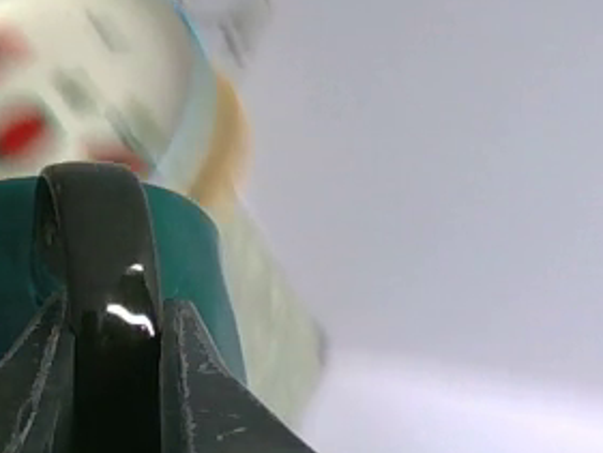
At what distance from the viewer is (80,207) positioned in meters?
0.136

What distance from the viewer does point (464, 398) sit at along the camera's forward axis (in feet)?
3.493

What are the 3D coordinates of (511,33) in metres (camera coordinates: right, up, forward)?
(0.132, 0.124, 0.562)

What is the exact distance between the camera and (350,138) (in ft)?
2.333

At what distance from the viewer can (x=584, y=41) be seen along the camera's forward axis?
1.803ft

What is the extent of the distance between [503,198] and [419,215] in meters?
0.085

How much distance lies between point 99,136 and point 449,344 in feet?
2.102

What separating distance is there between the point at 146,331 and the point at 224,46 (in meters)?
0.567

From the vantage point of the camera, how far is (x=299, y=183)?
795mm

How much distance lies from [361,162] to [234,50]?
5.93 inches

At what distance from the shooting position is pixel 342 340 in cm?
105.1

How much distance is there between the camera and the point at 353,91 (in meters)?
0.660

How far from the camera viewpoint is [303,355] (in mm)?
1052

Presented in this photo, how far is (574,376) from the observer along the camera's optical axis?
923 mm

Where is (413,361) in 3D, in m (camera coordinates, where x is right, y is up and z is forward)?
(0.128, -0.160, 1.034)

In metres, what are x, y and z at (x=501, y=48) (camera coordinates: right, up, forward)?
(0.128, 0.117, 0.576)
